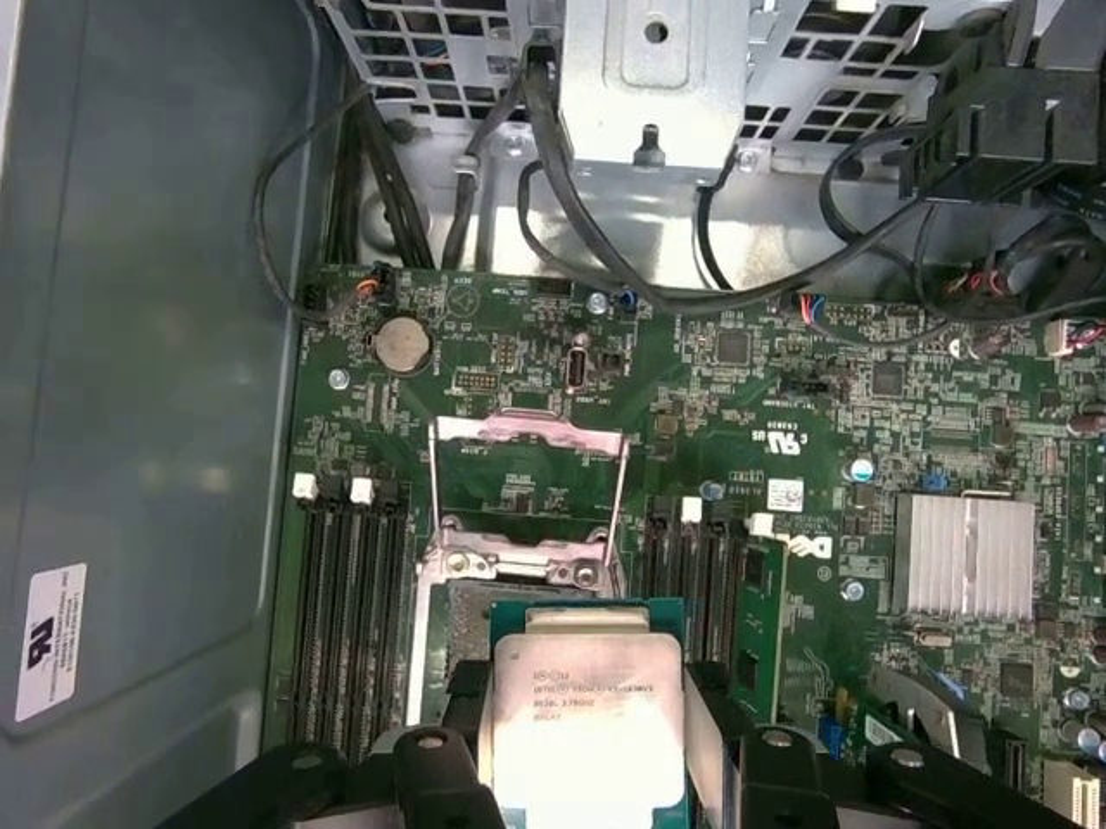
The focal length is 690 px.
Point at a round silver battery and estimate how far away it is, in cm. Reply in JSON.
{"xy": [401, 342], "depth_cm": 25.2}
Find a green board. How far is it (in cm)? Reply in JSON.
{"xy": [761, 398], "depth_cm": 25.4}
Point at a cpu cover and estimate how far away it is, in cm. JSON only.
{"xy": [527, 430], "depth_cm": 24.8}
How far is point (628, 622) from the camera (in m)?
0.161
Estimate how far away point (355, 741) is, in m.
0.246
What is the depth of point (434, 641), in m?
0.249
